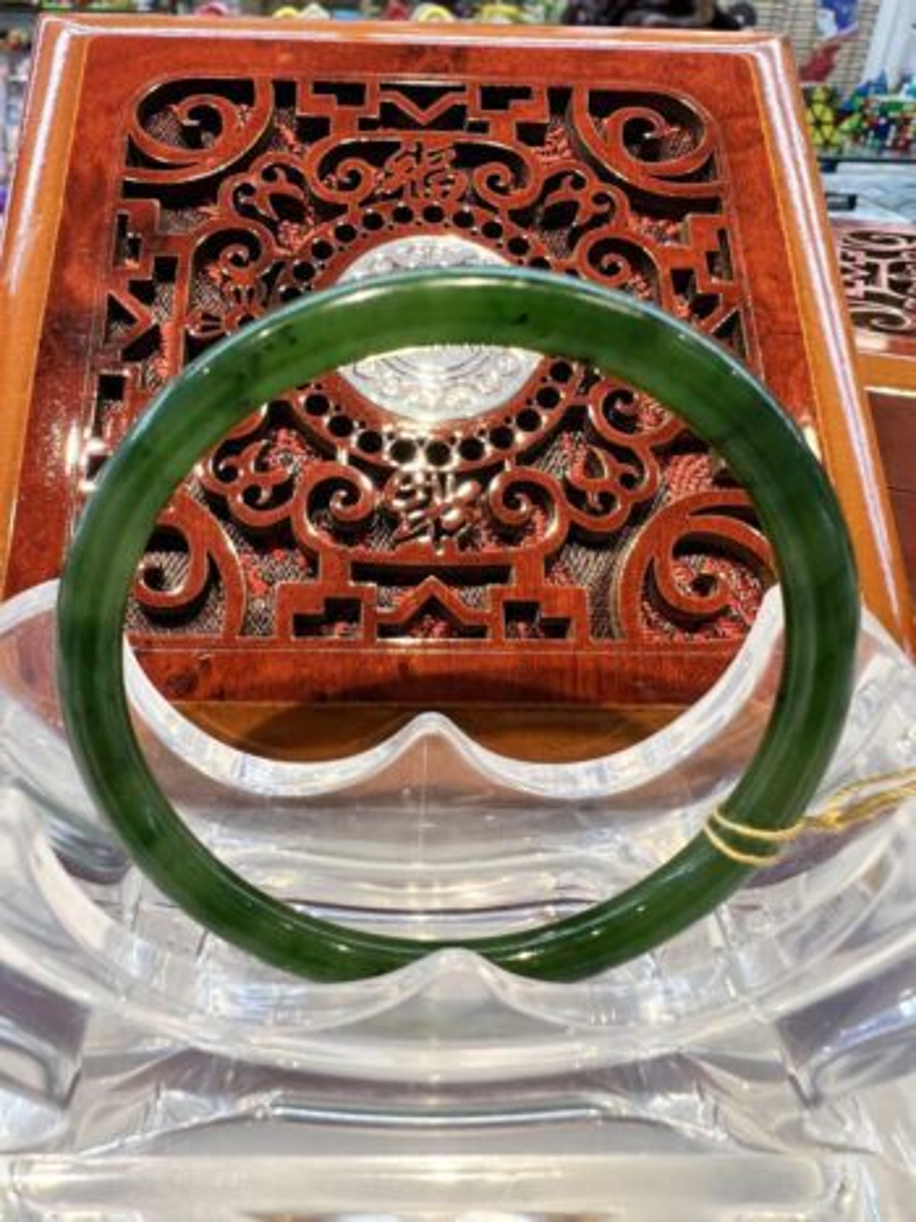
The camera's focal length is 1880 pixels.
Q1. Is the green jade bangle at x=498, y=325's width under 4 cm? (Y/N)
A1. N

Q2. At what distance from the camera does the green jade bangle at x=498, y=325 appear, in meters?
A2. Around 0.169 m

